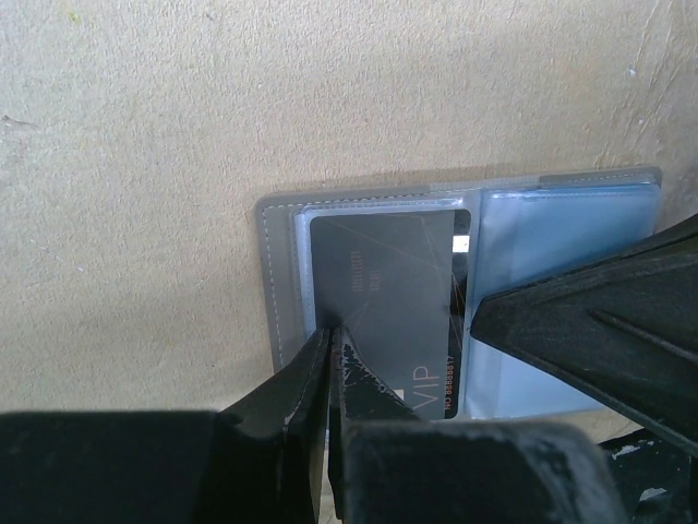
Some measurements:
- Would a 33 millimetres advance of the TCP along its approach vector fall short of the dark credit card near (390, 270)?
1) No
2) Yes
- 1) No
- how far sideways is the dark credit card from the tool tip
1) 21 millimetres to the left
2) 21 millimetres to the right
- 2) 21 millimetres to the right
